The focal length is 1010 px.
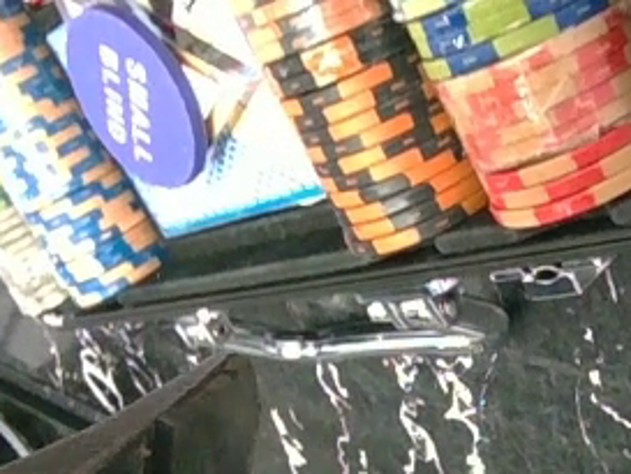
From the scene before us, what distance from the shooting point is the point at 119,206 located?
310 mm

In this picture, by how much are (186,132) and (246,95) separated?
1.9cm

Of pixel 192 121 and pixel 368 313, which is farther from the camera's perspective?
pixel 368 313

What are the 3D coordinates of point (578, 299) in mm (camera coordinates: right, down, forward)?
(64, 15, 237)

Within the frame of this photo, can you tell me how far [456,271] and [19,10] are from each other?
0.523 ft

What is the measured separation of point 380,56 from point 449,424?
0.491 feet

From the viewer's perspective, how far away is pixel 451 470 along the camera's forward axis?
31.5 cm

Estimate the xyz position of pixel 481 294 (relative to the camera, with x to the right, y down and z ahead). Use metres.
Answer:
(0.043, 0.015, 0.258)

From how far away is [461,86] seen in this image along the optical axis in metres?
0.163

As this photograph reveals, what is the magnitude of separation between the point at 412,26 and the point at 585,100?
0.032m

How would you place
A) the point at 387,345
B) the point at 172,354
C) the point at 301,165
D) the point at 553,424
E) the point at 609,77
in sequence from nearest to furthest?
1. the point at 609,77
2. the point at 301,165
3. the point at 553,424
4. the point at 387,345
5. the point at 172,354

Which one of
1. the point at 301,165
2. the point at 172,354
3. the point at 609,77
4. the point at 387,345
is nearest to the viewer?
the point at 609,77

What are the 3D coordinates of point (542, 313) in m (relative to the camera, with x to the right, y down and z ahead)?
(0.058, 0.019, 0.249)

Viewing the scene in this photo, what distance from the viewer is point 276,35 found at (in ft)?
0.632

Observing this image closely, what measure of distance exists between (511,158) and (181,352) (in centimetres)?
26.6

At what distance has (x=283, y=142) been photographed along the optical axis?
24.1 cm

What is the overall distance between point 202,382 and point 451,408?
17.8 cm

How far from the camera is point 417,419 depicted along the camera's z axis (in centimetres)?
31.5

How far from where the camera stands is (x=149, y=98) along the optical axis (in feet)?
0.822

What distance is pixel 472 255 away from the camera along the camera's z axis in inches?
8.01

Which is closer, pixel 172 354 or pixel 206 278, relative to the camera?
pixel 206 278

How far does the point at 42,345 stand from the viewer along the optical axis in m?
0.511

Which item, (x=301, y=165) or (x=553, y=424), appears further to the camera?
(x=553, y=424)
